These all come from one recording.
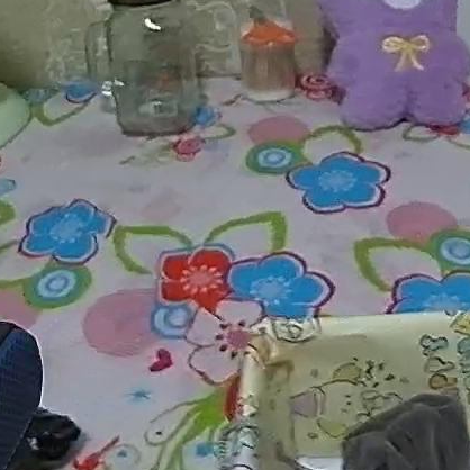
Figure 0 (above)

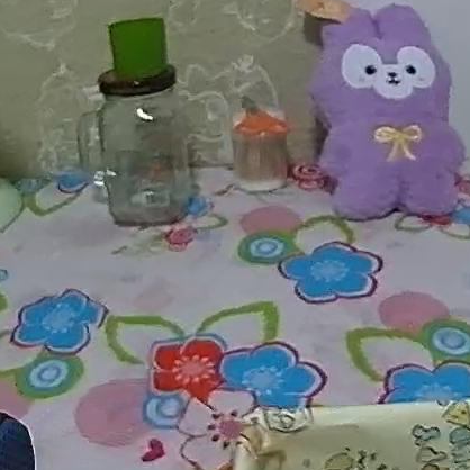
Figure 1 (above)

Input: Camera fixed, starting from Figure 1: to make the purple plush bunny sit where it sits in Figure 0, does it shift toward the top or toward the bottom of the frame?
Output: toward the top
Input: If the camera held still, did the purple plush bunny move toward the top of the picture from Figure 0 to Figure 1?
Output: no
